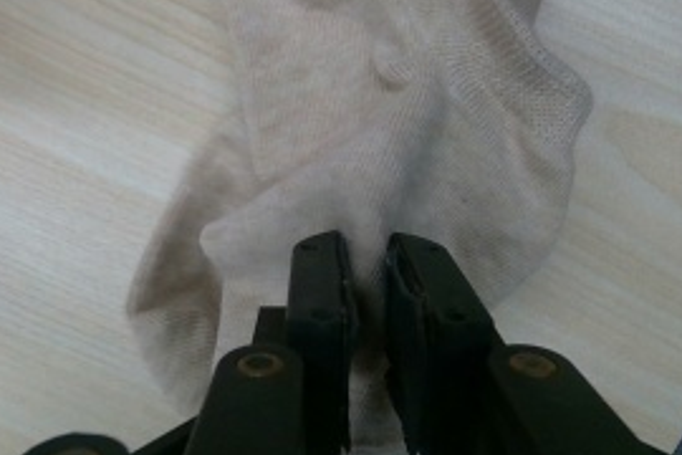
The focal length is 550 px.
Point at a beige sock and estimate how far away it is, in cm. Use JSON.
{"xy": [402, 130], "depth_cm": 11.0}
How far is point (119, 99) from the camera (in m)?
0.14
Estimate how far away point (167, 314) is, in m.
0.14
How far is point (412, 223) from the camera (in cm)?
12.1
